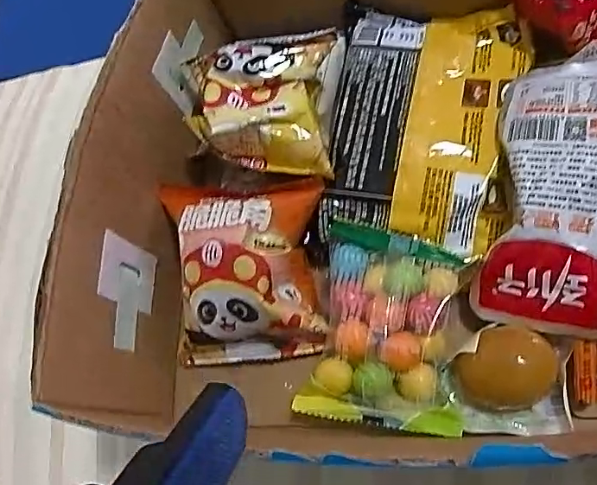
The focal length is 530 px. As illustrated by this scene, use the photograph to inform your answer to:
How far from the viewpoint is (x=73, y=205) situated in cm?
21.0

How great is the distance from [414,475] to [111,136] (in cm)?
21.1

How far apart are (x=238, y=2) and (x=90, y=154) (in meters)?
0.148

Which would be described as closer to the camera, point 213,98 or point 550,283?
point 550,283

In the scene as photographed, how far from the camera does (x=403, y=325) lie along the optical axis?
220 millimetres

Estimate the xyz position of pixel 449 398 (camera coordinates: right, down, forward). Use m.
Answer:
(0.064, 0.069, 0.219)

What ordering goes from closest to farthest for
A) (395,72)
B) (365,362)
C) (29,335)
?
(365,362) → (395,72) → (29,335)

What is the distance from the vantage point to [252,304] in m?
0.235

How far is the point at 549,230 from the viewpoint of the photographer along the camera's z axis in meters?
0.202

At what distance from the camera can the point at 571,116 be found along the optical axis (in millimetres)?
204

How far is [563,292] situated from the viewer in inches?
7.95

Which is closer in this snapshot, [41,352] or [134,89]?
[41,352]

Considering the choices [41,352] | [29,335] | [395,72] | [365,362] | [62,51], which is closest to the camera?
[41,352]

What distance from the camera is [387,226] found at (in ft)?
0.793

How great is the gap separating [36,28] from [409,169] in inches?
31.17

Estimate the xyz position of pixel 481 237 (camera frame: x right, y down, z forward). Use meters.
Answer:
(0.085, -0.002, 0.235)

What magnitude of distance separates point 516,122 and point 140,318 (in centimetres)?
20.1

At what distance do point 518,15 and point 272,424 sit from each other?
25.6cm

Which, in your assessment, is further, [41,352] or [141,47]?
[141,47]

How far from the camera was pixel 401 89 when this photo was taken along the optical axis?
0.256 meters

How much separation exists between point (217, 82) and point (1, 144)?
0.271 metres

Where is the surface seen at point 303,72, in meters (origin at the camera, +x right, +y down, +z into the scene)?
(0.000, -0.083, 0.252)

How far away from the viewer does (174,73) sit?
0.906 ft
